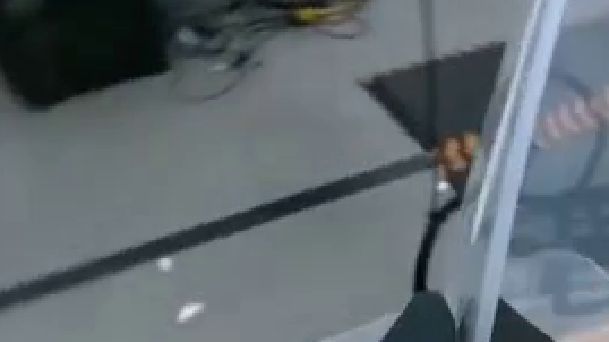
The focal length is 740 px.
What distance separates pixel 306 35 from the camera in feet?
8.33

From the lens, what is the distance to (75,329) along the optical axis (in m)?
1.58

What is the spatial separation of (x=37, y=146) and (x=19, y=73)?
24.2 cm

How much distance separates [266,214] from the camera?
1.81 meters

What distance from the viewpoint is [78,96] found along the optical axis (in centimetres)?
232.6

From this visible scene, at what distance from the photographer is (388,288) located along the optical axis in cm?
157.9

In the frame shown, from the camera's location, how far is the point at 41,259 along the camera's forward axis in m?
1.76

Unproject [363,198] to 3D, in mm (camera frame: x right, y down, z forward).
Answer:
(151, 68, 1831)

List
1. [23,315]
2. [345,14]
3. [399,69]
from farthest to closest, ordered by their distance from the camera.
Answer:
[345,14] > [399,69] > [23,315]

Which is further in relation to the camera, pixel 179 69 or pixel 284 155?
pixel 179 69

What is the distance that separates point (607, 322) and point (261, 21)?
2.53 meters

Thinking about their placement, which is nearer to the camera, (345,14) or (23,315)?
(23,315)

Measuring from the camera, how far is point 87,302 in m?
1.64

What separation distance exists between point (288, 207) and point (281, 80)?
612 mm

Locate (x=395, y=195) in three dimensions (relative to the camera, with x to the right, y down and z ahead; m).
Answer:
(0.231, 0.063, 1.829)

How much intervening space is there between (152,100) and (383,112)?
69.5 centimetres

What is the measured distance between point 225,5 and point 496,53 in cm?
99.3

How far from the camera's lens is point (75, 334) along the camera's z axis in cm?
156.6

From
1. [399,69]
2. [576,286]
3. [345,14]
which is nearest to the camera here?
[576,286]

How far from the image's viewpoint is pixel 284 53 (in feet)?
8.03

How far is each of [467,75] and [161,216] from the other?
102.8 cm

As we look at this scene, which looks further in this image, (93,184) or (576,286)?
(93,184)

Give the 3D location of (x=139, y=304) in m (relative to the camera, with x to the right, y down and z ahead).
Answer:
(-0.350, 0.289, 1.619)
